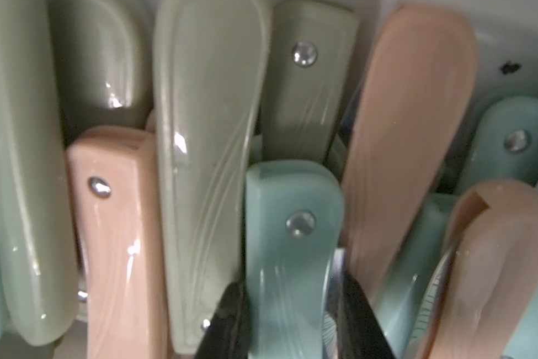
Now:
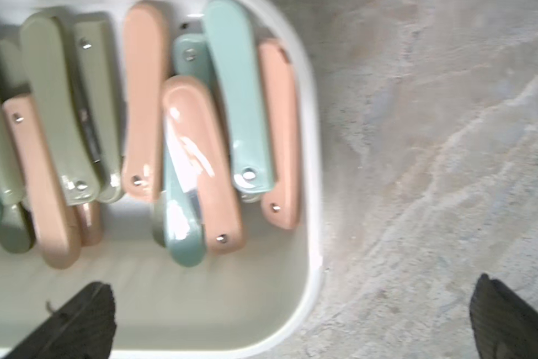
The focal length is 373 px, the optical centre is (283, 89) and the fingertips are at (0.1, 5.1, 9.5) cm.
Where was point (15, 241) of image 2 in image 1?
[28, 358]
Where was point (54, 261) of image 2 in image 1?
out of view
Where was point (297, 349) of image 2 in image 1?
out of view
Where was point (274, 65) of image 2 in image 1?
out of view
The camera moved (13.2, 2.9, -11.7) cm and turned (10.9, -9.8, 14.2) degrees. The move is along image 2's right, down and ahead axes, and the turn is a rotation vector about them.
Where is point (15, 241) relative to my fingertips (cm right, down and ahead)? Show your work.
In image 1: (28, 358)
Lens distortion: small
Without the rotation = (28, 358) rotated by (-10.9, 9.8, -14.2) degrees = (161, 507)
Parallax in y = 507 − 241 = 266 px
Pixels from centre = 507 − 89 = 418 px
Depth = (focal length × move down − pixels from centre × move ahead) / parallax = (373 × 2.9 − 418 × (-11.7)) / 266 = (1081.7 − (-4890.6)) / 266 = 5972.3 / 266 = 22.5 cm
Right of the camera ≈ -16.3 cm
Down from the camera ≈ 8.5 cm
Offset = (right, down, depth) − fingertips = (-16.3, 8.5, 22.5) − (0.1, 5.1, 9.5) = (-16.4, 3.4, 13.0) cm
Between the fingers? no
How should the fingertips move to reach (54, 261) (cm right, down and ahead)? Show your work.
In image 1: out of view, so can't triangulate
Depth by eye ≈ 21.3 cm
Right of the camera ≈ -13.1 cm
Down from the camera ≈ 9.2 cm
Offset = (right, down, depth) − fingertips = (-13.1, 9.2, 21.3) − (0.1, 5.1, 9.5) = (-13.2, 4.1, 11.8) cm
Between the fingers? no
